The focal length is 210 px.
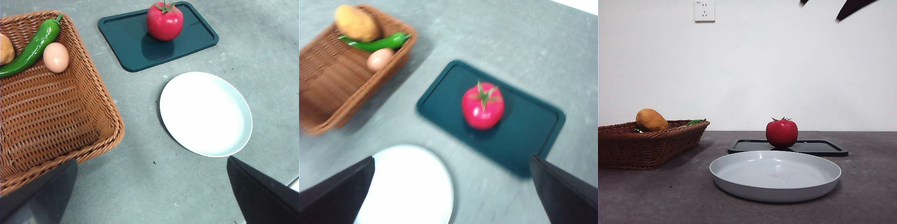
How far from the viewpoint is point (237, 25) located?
0.60m

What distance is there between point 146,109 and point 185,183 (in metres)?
0.15

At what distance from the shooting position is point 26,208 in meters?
0.08

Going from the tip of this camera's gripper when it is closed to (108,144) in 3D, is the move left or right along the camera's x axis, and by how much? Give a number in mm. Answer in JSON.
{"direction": "left", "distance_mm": 63}

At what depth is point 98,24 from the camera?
0.48m

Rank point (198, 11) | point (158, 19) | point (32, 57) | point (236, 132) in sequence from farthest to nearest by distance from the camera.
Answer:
point (198, 11) > point (158, 19) > point (236, 132) > point (32, 57)

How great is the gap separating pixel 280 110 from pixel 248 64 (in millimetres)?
135

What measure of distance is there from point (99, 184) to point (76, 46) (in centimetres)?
24.0

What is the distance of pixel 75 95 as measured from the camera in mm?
383

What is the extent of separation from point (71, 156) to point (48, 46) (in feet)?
0.70

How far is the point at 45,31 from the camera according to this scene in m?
0.38

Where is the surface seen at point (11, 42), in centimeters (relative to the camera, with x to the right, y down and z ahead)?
(-26.2, -12.8, 39.3)

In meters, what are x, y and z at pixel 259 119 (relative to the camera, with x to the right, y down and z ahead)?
(0.226, 0.016, 0.450)

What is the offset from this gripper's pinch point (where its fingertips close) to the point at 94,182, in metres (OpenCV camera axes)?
(-0.092, 0.080, 0.207)

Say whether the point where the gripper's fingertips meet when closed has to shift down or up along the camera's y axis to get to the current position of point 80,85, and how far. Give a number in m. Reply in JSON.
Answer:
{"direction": "up", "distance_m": 0.077}

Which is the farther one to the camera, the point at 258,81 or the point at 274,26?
the point at 274,26

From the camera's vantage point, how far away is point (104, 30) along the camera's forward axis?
48.0 centimetres

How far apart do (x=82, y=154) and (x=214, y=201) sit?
224mm

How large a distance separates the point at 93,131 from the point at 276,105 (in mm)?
400

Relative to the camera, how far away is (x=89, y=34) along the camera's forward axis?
1.563 ft

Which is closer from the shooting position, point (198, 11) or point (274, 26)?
point (198, 11)

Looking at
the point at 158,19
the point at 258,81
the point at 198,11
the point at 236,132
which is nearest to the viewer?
the point at 236,132

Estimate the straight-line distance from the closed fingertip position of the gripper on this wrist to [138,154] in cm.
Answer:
24.7

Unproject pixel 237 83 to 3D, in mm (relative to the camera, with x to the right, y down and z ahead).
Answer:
(195, -67, 490)

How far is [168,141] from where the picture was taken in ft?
1.27

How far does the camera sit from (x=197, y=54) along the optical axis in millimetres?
513

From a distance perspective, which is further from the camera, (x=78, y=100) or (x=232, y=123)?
(x=232, y=123)
